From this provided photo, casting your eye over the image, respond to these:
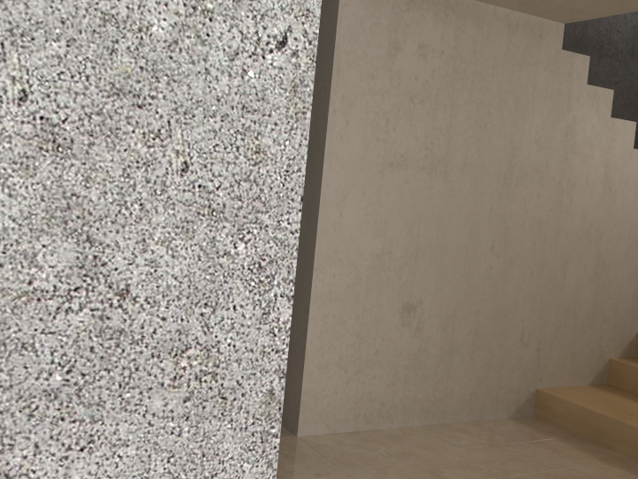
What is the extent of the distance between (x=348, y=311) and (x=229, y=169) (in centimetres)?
383

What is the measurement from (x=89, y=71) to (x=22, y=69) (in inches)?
1.4

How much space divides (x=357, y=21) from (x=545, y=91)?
1392 millimetres

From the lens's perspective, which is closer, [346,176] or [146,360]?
[146,360]

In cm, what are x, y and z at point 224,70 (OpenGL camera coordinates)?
(-6, 10, -48)

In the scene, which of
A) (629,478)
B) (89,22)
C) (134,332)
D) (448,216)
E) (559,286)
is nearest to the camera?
(89,22)

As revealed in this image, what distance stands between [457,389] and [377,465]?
3.27 feet

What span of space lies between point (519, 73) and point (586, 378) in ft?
6.89

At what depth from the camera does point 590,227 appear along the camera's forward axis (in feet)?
16.7

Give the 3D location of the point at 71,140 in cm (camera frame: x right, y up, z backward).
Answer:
(-14, 6, -44)

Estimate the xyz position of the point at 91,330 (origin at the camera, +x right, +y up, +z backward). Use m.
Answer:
(-0.13, -0.05, -0.46)

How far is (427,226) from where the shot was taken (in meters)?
4.47

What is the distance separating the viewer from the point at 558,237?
16.3 feet

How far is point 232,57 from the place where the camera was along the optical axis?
482 millimetres

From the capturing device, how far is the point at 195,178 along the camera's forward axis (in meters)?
0.48

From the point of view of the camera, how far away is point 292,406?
4.30 meters

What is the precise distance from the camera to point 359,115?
419cm

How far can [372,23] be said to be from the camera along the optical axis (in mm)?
4164

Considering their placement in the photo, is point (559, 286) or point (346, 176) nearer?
point (346, 176)

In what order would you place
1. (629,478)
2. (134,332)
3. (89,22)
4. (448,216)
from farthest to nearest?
(448,216), (629,478), (134,332), (89,22)

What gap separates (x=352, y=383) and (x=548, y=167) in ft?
6.04

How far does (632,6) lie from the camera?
4.21 m
